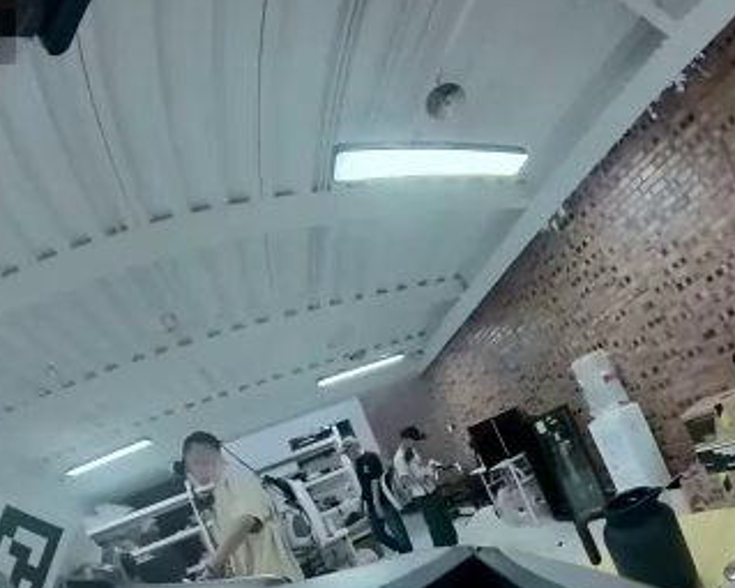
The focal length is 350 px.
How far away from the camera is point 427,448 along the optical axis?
18.872 feet

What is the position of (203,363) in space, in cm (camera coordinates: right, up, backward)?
(-175.1, -65.3, -371.9)

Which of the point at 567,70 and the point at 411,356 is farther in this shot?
the point at 411,356

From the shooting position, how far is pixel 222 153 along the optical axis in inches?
76.76

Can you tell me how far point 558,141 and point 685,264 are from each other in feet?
4.480

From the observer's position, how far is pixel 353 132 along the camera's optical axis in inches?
83.22

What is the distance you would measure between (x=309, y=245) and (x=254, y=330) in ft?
4.032

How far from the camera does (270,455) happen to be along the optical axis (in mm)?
5211

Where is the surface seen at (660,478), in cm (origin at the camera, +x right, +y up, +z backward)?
(192.4, -117.0, -154.6)

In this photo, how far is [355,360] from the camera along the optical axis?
17.026 ft

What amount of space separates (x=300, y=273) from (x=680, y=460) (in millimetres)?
3384

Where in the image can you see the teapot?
(648,543)

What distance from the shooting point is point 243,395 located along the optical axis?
15.797ft

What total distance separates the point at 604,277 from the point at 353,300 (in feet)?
8.113

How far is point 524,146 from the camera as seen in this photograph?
8.257ft

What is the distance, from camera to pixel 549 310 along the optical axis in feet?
9.161

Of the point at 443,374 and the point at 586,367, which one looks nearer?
the point at 586,367

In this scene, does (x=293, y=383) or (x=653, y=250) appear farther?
(x=293, y=383)
